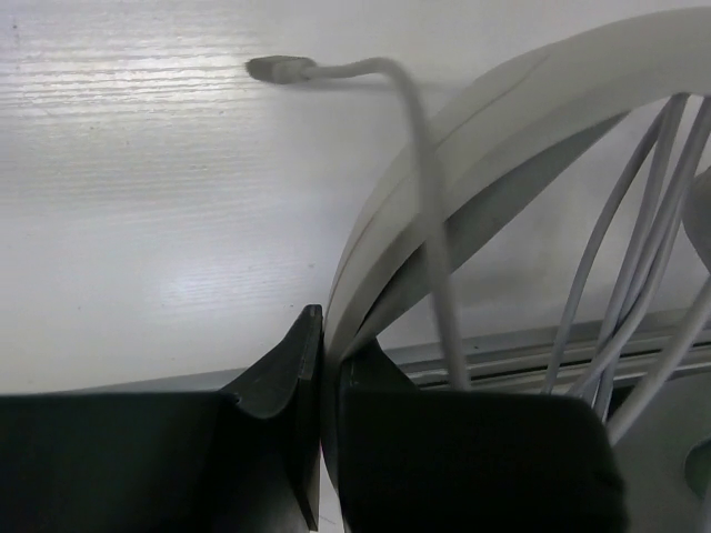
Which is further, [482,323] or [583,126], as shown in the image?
[482,323]

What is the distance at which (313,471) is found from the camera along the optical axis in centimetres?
8.9

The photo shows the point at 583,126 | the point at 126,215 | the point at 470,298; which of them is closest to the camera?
the point at 583,126

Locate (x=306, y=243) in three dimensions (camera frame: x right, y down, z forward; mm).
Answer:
(-27, -15, 243)

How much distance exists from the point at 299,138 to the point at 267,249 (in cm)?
6.2

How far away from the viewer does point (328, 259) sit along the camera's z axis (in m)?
0.25

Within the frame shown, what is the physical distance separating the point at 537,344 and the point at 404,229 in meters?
0.24

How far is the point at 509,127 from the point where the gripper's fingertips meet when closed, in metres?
0.09

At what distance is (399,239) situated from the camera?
0.09 m

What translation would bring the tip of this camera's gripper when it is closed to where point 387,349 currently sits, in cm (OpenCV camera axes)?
(2.6, 3.3, 12.6)

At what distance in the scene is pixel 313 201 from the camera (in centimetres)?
23.5

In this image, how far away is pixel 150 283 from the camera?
238 mm

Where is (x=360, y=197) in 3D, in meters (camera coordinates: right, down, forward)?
(0.003, -0.040, 0.238)

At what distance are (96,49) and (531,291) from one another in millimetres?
267

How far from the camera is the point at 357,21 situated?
0.680 feet

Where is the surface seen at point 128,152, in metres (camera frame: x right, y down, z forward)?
(-0.112, -0.058, 0.213)

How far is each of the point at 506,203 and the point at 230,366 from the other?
21.3cm

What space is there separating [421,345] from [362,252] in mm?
193

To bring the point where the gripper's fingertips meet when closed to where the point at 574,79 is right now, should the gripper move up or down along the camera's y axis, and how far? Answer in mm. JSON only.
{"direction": "up", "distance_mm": 50}

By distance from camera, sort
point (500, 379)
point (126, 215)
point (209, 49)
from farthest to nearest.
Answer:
point (500, 379), point (126, 215), point (209, 49)

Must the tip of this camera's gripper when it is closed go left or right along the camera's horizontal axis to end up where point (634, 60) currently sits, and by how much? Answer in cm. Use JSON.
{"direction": "right", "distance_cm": 5.3}

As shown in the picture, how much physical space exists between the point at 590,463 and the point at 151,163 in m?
0.23

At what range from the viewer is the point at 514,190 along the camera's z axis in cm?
9.3

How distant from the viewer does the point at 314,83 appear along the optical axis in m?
0.21

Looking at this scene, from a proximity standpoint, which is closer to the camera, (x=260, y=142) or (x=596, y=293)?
(x=260, y=142)

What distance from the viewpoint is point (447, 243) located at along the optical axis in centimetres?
9.6

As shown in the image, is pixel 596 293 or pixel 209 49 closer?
pixel 209 49
